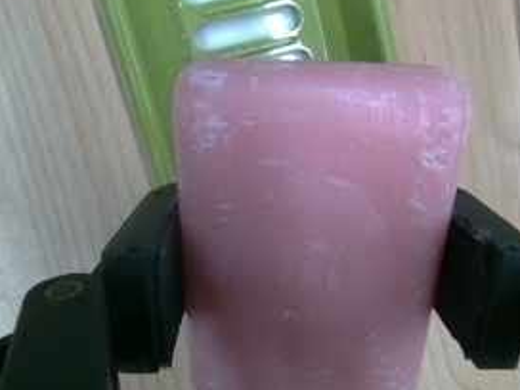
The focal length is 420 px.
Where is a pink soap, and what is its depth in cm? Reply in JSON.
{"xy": [322, 144], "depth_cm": 6.8}
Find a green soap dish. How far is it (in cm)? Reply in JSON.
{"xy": [186, 14], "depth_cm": 14.4}
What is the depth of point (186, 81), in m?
0.067
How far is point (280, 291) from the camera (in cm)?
7.7
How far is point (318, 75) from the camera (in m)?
0.067
